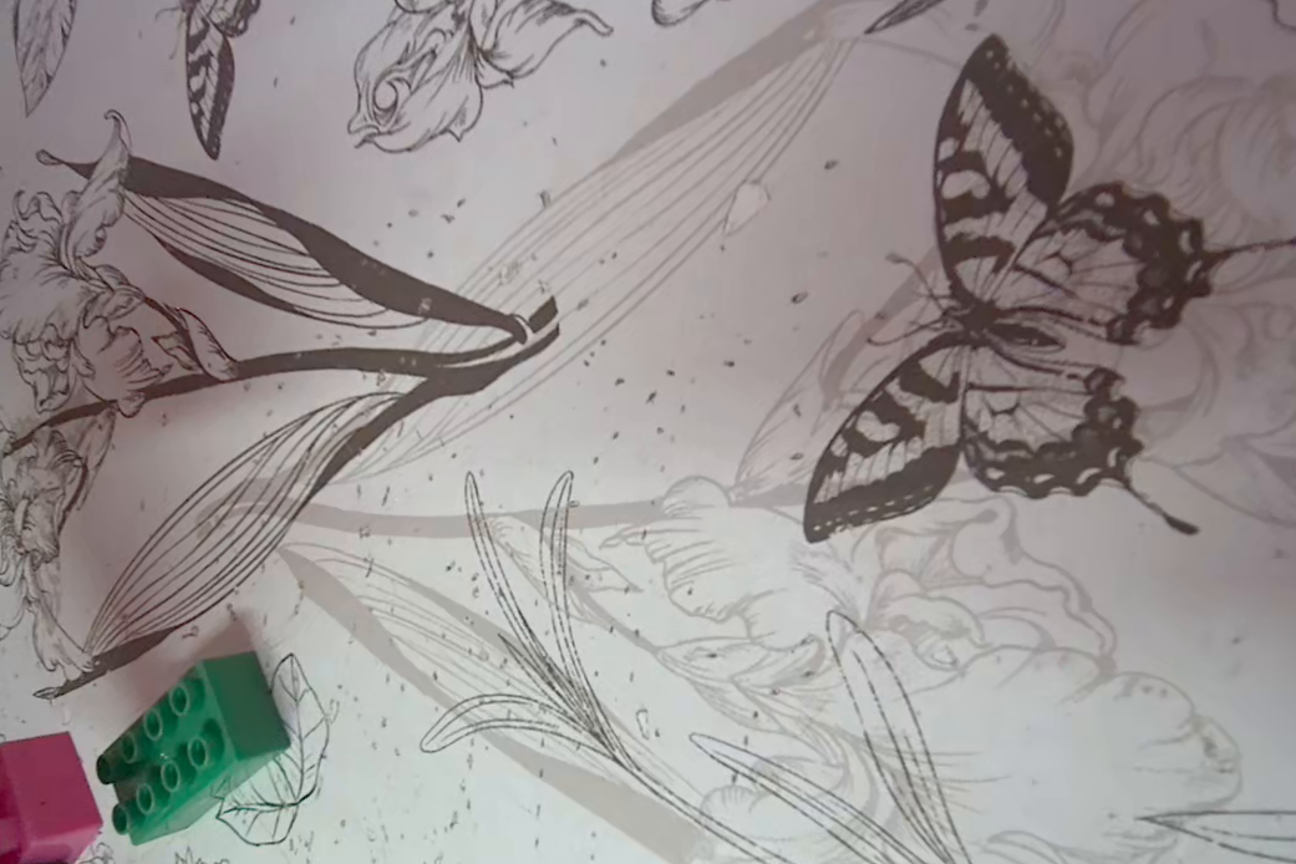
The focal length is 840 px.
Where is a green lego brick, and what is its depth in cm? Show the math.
Pixel: (206, 735)
Edge pixels: (154, 704), (227, 794)
Size in pixels = √((227 - 154)² + (794 - 704)²) = 116 px
Real size ≈ 3.4 cm
Distance from the camera = focal length × real size / size in pixels = 840 × 3.4 / 116 = 24.6 cm
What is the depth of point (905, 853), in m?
0.17
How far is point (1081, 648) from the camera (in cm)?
15.1
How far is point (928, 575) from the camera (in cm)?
16.4
